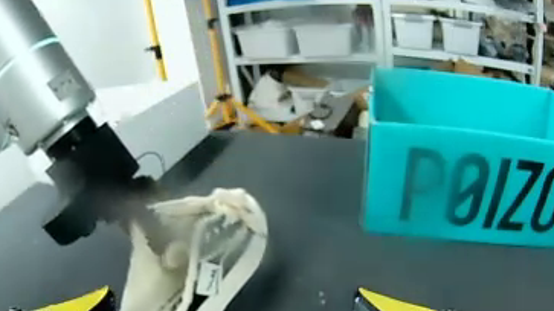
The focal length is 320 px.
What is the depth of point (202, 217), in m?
0.339
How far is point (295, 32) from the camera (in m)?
2.188
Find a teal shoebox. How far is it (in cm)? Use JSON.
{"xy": [476, 157], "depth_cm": 28.9}
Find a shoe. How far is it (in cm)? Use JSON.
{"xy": [220, 267], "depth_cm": 31.9}
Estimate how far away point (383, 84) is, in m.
0.549
